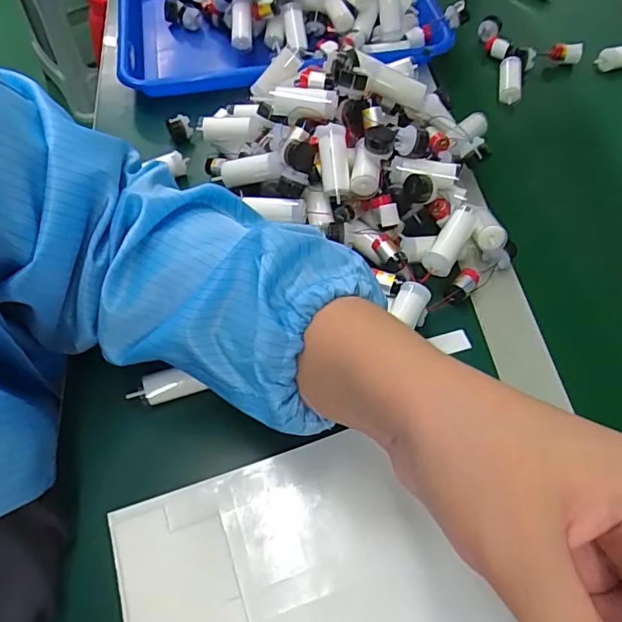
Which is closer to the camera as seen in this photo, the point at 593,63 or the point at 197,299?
the point at 197,299

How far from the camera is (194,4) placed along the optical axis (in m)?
0.567

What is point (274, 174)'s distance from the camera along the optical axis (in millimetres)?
396

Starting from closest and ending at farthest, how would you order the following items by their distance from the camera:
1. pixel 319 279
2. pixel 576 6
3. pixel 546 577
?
pixel 546 577 → pixel 319 279 → pixel 576 6

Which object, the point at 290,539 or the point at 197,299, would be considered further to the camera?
the point at 290,539

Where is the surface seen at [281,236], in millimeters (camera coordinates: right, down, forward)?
(-13, -34, 232)

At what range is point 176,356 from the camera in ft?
0.908

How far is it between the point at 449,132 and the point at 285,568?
13.51 inches

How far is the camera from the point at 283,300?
0.752 feet

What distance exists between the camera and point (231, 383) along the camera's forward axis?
0.888ft

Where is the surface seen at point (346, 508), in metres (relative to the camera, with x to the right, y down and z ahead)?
(0.021, 0.116, 0.302)

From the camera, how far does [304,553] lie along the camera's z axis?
0.292 meters

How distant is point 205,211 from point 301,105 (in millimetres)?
151

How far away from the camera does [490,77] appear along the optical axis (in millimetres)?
564

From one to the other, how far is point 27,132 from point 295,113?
208 mm

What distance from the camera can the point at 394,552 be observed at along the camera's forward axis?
0.945 feet

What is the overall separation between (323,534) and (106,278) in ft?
0.620

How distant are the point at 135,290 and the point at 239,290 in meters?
0.067

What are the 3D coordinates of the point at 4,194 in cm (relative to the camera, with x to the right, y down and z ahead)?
(-13.6, -5.2, 22.7)

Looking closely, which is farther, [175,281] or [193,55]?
[193,55]

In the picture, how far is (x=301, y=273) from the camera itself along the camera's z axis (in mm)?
236

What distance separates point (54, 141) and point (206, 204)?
83 mm

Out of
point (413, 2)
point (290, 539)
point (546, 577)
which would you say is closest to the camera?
point (546, 577)
